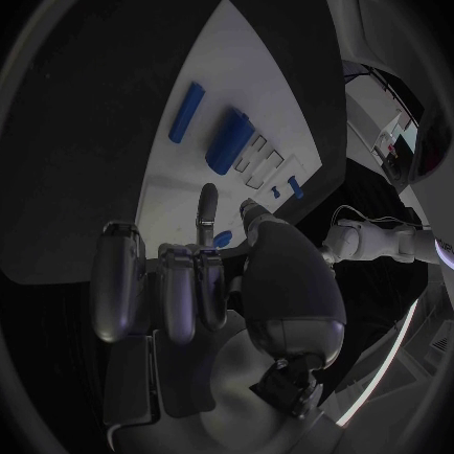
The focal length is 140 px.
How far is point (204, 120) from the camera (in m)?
0.134
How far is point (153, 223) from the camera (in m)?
0.203
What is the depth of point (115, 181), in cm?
13.9
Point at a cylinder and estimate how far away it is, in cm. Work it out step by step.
Pixel: (231, 138)
Endpoints: (210, 167), (245, 115)
Size in the image = sqrt((245 - 210)**2 + (167 - 115)**2) = 63 px
Real size ~ 6.0 cm
Distance from the camera = focal length * real size / size in the image = 140 * 6.0 / 63 = 13.3 cm
